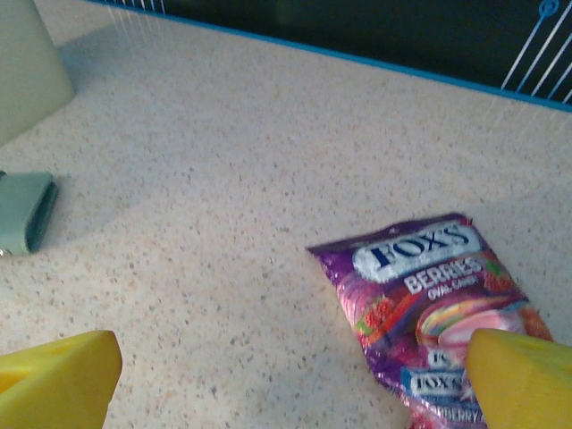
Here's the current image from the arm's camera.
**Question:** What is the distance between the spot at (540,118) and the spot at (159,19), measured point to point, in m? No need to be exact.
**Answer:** 0.52 meters.

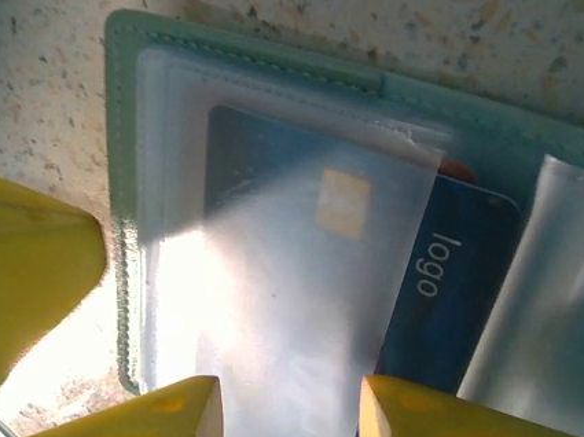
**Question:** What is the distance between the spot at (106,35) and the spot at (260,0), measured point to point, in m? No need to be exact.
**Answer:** 0.04 meters.

